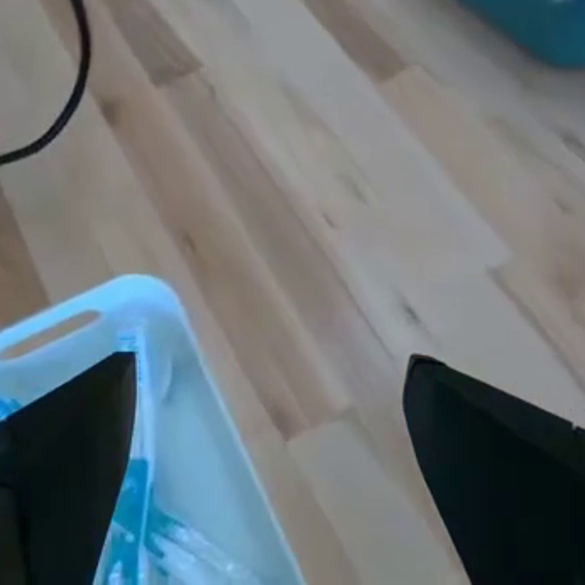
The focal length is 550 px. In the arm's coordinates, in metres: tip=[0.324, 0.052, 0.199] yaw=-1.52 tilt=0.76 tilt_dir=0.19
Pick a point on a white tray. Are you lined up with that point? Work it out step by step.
White tray: at (210, 492)
Going straight down, the gripper lands at: (289, 463)
Gap right in the image: about -0.044 m
Gap up in the image: about -0.016 m
Image right, in the arm's axes = (cos(yaw), sin(yaw)) = (cos(-1.52), sin(-1.52)) = (0.051, -0.999)
Image up, in the arm's axes = (-sin(yaw), cos(yaw)) = (0.999, 0.051)
Move = gap right * image right + gap up * image up = -0.044 * (0.051, -0.999) + (-0.016) * (0.999, 0.051) = (-0.018, 0.043) m
Goal = tip + move = (0.324, 0.052) + (-0.018, 0.043) = (0.306, 0.095) m
Distance to move = sqrt((-0.018)^2 + 0.043^2) = 0.047 m
Lined up (within 0.02 m)? 0.047 >= 0.02, so no
